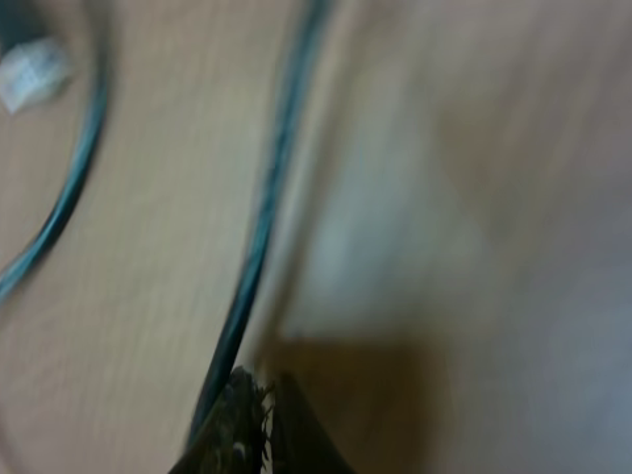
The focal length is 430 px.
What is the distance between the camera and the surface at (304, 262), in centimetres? roughly 11 cm
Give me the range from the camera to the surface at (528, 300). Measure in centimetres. roughly 9 cm
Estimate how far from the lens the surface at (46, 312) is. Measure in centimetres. roughly 13 cm
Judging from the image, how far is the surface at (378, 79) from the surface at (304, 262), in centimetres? roughly 5 cm
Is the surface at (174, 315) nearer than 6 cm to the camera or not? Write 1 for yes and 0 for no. 0
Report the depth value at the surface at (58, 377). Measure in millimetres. roughly 133 mm
